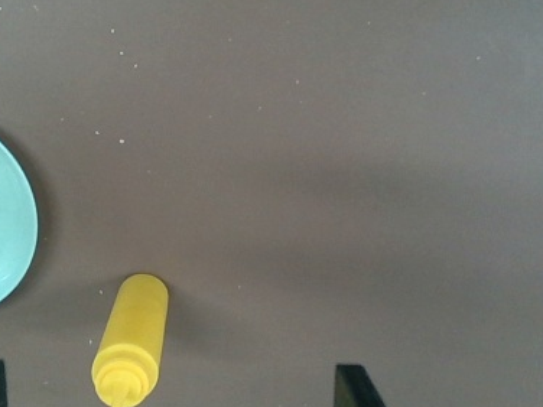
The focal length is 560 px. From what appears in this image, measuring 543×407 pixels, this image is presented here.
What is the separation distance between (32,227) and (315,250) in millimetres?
260

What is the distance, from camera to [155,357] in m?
0.400

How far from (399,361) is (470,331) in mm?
76

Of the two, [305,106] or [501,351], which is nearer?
[305,106]

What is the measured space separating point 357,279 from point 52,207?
0.966ft

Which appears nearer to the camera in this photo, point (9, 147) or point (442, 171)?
point (9, 147)

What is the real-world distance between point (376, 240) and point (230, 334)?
0.167 m

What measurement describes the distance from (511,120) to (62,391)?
50.2 cm

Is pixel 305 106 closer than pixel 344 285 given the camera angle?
Yes

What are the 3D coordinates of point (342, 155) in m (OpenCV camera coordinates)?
(0.064, -0.044, 0.515)

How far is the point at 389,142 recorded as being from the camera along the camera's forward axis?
1.694ft

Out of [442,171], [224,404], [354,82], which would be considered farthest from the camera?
[224,404]

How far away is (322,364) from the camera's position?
57.2 centimetres

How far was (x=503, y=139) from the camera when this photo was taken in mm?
529

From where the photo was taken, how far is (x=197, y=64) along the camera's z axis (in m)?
0.476

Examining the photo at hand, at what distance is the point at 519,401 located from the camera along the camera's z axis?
0.611 m

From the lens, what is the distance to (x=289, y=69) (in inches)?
19.19

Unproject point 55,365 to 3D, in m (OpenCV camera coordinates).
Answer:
(-0.214, 0.161, 0.542)

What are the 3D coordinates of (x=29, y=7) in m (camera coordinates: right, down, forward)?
(-0.204, -0.166, 0.445)

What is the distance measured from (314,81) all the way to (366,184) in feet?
0.349

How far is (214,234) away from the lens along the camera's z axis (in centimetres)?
52.2

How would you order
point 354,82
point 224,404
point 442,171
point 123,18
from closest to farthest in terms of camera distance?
point 123,18 → point 354,82 → point 442,171 → point 224,404

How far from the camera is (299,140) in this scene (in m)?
0.506
